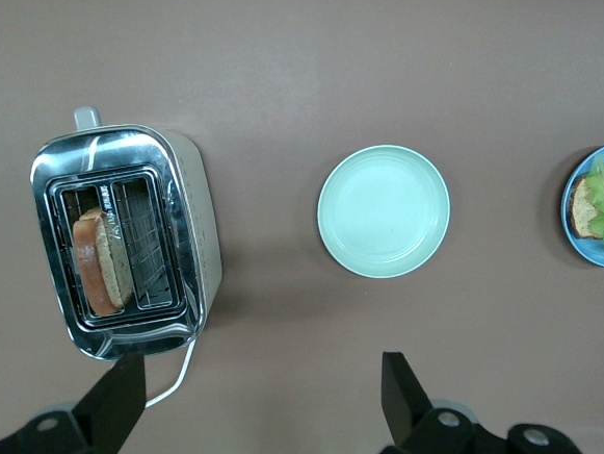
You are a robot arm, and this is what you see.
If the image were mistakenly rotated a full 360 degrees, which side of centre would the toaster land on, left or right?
left
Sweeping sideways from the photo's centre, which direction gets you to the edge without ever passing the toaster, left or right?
right
